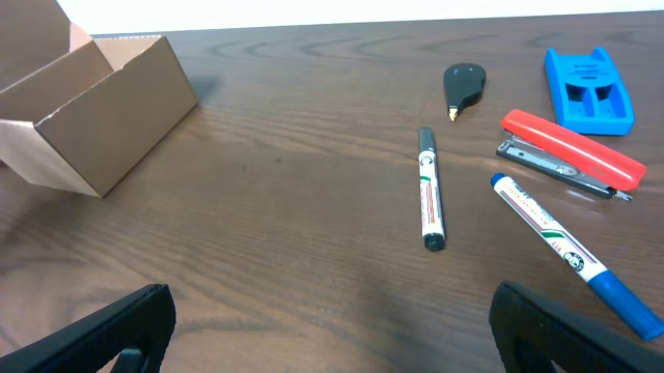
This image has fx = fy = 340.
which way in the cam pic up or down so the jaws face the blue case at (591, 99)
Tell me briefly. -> That's a move up.
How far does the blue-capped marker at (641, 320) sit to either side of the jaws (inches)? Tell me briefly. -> Best guess: 6.8 inches to the right.
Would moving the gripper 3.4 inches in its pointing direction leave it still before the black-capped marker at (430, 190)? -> yes
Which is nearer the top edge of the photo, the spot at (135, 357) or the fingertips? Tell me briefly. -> The fingertips are nearer the top of the photo than the spot at (135, 357).
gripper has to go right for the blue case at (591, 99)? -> yes
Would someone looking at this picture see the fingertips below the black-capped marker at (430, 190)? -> Yes.
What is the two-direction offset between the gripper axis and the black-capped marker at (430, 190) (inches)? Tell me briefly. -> You'd move 3.2 inches to the right and 1.8 inches down.
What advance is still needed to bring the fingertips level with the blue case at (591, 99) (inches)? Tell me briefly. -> About 9.5 inches along the axis.
